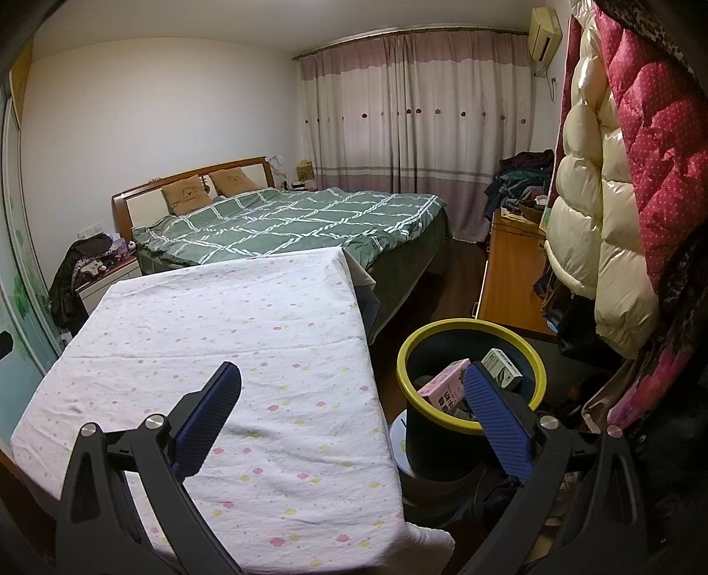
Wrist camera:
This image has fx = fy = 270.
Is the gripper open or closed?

Open

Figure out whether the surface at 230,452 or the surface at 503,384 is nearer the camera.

The surface at 230,452

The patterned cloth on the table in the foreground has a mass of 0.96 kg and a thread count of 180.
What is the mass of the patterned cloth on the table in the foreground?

The cloth has a mass of 0.96 kg.

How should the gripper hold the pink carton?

Gently, without crushing its sides

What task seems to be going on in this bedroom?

The gripper seems to be putting cartons into a bin or taking them out.

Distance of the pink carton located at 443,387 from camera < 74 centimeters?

Yes

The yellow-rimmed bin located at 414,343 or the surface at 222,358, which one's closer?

The surface at 222,358

